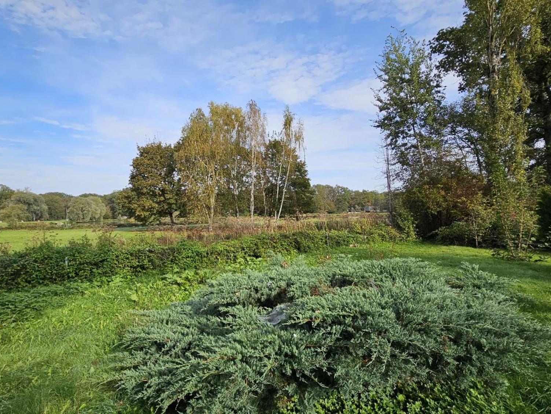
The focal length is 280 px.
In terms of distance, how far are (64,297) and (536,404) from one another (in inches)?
224

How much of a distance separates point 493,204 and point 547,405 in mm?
8739

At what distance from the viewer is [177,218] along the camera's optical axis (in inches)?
993

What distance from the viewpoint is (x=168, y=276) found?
208 inches

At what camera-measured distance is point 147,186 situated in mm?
21241

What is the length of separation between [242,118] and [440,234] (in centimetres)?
1128

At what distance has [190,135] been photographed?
1501 cm

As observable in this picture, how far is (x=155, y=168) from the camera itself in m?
22.0

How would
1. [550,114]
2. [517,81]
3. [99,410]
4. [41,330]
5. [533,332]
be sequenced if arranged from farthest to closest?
[550,114] → [517,81] → [41,330] → [533,332] → [99,410]

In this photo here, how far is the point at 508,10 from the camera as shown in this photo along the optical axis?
24.4ft

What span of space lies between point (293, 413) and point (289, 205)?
25011 millimetres

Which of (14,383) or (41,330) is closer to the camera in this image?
(14,383)

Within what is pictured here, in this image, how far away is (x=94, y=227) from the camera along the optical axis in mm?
17469

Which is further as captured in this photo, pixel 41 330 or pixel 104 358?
pixel 41 330

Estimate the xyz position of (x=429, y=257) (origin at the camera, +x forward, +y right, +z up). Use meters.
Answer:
(7.22, 3.73, -1.24)

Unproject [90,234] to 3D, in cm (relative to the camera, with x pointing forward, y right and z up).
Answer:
(1207, -857, -126)

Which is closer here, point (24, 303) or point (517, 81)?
point (24, 303)

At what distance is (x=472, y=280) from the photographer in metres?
3.10

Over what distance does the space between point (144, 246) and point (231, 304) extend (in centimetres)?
499

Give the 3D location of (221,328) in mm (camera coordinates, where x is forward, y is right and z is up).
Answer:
(2229, -447, -988)

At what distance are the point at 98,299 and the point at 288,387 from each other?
4.05 metres

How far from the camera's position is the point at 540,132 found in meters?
14.5

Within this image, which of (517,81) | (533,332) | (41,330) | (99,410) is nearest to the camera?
(99,410)
